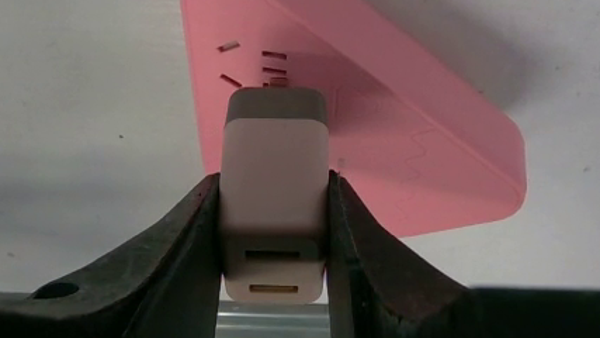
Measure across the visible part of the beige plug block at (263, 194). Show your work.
True size ≈ 2.5 cm
Endpoints: (219, 194), (325, 194)
Size in pixels = 325 - 219 = 106 px
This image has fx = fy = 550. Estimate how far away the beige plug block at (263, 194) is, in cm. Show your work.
Depth = focal length · true size / size in pixels = 550 · 2.5 / 106 = 13.0 cm
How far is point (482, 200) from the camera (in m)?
0.19
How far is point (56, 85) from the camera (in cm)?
22.1
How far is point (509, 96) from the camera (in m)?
0.22
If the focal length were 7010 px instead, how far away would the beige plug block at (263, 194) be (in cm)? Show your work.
Depth = focal length · true size / size in pixels = 7010 · 2.5 / 106 = 165.3 cm
